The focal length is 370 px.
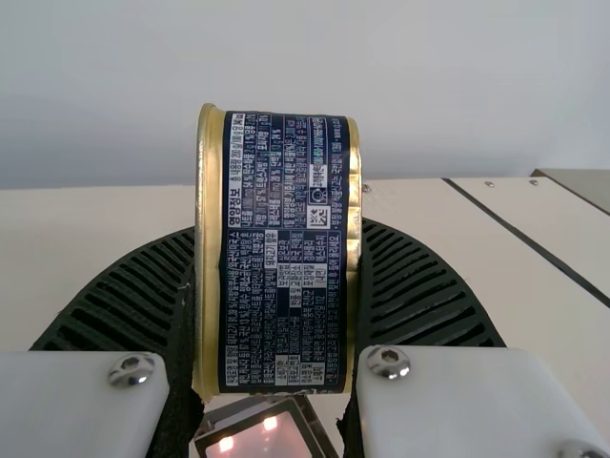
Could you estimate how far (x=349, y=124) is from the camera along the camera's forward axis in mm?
109

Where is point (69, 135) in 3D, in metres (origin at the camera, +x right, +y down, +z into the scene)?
(-0.213, -0.079, 0.333)

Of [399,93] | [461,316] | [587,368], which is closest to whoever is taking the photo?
[461,316]

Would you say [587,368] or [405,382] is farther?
[587,368]

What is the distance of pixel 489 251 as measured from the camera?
419 mm

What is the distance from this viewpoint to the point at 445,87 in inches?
19.94

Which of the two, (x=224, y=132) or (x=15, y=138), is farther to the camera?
(x=15, y=138)

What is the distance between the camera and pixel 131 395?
6.0 cm

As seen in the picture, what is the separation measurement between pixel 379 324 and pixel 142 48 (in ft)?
1.093

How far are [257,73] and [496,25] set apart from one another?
324mm

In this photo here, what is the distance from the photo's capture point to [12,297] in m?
0.215

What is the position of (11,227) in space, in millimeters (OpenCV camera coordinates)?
(-203, 3, 254)

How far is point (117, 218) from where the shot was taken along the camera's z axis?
11.55 inches

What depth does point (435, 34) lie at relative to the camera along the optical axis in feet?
1.457

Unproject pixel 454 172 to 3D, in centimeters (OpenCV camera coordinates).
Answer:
(26.2, -8.9, 65.1)

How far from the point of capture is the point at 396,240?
11.4 centimetres

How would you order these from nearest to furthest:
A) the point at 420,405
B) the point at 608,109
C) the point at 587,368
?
the point at 420,405 < the point at 587,368 < the point at 608,109

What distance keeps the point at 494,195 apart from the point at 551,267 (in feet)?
0.489

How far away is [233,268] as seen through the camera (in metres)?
0.102

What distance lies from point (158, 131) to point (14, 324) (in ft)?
0.738

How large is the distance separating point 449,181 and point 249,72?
333 millimetres

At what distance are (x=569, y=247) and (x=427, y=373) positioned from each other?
0.493m

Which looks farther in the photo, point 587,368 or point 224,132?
point 587,368
